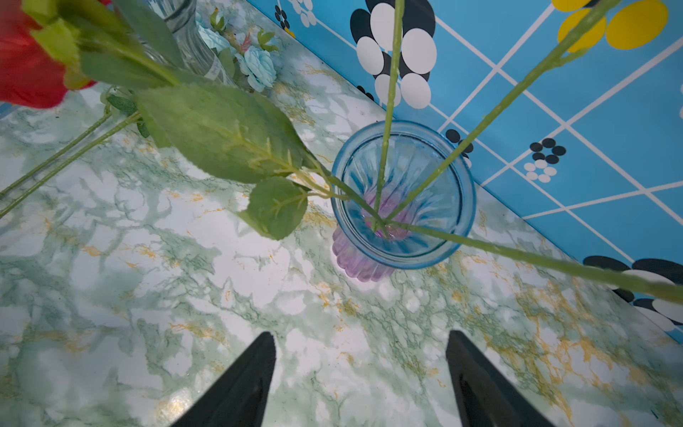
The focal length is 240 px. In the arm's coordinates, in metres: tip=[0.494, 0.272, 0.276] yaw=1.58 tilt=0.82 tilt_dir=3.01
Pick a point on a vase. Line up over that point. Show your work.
Vase: at (371, 254)
Going straight down, the gripper lands at: (329, 313)
Gap right in the image ≈ 0.015 m
Gap up in the image ≈ 0.042 m
Image right, in the arm's axes = (cos(yaw), sin(yaw)) = (cos(1.58), sin(1.58)) = (-0.009, 1.000)
Image up, in the arm's axes = (-sin(yaw), cos(yaw)) = (-1.000, -0.009)
Move = gap right × image right + gap up × image up = 0.015 × (-0.009, 1.000) + 0.042 × (-1.000, -0.009) = (-0.042, 0.015) m
Goal = tip + move = (0.494, 0.272) + (-0.042, 0.015) = (0.452, 0.287) m
Distance to move = √((-0.042)² + 0.015²) = 0.045 m
Already lined up (within 0.02 m)? 0.045 ≥ 0.02, so no
